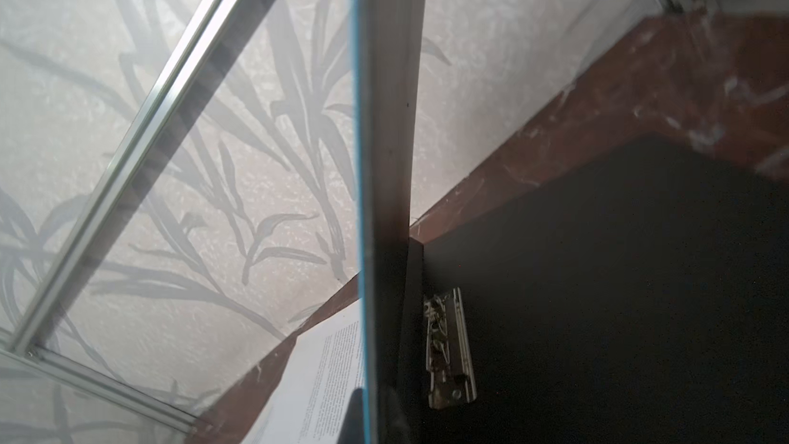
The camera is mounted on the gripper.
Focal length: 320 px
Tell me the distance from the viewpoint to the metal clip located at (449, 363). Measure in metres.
0.309 m
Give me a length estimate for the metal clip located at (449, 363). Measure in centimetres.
11.3 cm
